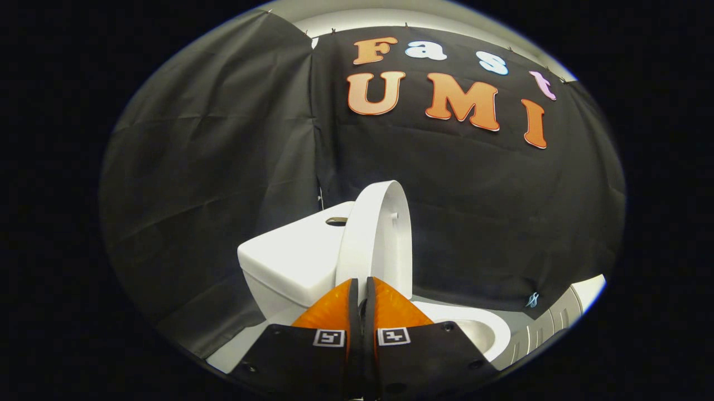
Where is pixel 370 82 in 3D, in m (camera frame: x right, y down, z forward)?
(0.050, -0.878, 0.852)

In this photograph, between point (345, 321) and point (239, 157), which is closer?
point (345, 321)

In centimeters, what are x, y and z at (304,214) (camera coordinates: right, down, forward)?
(-35.4, 4.2, 109.7)

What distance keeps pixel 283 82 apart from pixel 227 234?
1001 mm

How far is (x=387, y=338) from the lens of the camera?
6.4 centimetres

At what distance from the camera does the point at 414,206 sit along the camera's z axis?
100.0 cm

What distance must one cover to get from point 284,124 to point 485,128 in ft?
3.554

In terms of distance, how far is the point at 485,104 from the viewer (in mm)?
643

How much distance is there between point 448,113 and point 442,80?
25.3 centimetres

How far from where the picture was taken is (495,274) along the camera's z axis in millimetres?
882

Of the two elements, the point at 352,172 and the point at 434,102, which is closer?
the point at 434,102

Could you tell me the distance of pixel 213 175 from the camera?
59.8cm

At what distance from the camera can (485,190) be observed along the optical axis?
0.803 m

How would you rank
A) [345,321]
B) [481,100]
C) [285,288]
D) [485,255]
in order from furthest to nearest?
[485,255]
[481,100]
[285,288]
[345,321]

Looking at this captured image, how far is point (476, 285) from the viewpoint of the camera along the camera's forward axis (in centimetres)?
96.0

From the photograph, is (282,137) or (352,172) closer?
(282,137)

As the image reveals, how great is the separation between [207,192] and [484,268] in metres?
1.580

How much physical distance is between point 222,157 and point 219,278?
677mm

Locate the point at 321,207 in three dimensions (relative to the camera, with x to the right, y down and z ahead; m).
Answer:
(-0.271, -0.006, 1.193)

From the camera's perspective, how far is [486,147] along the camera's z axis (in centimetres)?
73.1

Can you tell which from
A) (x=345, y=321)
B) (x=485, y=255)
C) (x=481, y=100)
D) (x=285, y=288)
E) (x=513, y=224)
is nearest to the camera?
(x=345, y=321)

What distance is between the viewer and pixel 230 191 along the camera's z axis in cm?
69.3

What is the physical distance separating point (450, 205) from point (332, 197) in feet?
2.376
